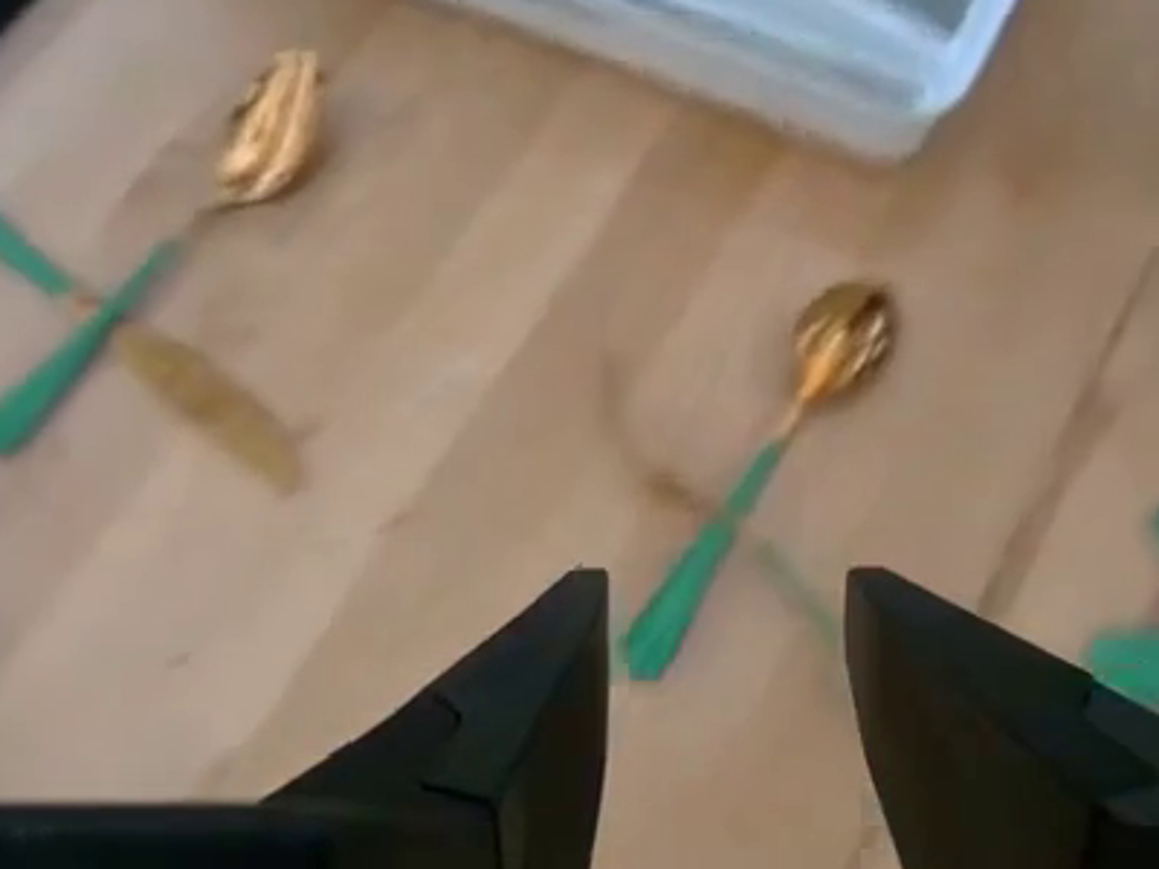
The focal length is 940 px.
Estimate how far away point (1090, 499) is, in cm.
32.0
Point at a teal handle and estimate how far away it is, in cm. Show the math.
Pixel: (650, 641)
Opposite edges: (630, 673), (778, 462)
Span in the image = √((778 − 630)² + (673 − 462)²) = 258 px
Actual span ≈ 8.9 cm
Depth = focal length × actual span ÷ span in the image = 940 × 8.9 ÷ 258 = 32.4 cm
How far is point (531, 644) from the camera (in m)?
0.083
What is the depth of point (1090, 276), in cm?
34.6
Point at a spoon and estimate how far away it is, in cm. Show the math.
Pixel: (844, 325)
Opposite edges: (653, 679), (872, 284)
Span in the image = √((872 − 653)² + (679 − 284)²) = 452 px
Actual span ≈ 16.4 cm
Depth = focal length × actual span ÷ span in the image = 940 × 16.4 ÷ 452 = 34.1 cm
